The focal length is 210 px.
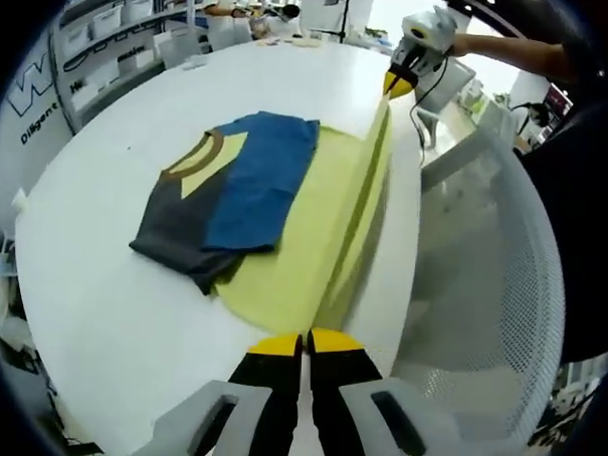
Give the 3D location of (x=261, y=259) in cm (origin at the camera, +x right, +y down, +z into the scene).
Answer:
(-4.7, 3.5, 23.1)

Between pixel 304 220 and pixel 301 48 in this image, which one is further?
pixel 301 48

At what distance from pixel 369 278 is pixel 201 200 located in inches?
9.20

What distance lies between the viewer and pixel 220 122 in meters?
0.383

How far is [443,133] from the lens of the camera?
2295 mm

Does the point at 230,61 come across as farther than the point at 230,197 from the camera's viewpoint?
Yes

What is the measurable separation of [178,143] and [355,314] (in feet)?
1.359

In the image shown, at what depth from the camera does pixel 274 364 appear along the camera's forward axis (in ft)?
0.243

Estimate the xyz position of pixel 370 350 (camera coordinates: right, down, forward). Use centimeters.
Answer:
(6.8, 12.6, 18.6)

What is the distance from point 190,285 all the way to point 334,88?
619 mm

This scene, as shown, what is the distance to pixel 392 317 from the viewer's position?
8.14 inches

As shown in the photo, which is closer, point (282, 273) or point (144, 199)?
point (282, 273)

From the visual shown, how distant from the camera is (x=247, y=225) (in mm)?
246

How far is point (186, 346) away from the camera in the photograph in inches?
6.69

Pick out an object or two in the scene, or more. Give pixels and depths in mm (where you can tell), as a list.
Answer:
- yellow garment (306, 224): 261 mm
- brown collar (207, 153): 319 mm
- white table (105, 303)

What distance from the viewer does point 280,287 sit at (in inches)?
8.49

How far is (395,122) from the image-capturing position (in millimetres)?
456

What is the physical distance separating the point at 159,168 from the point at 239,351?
1.043ft
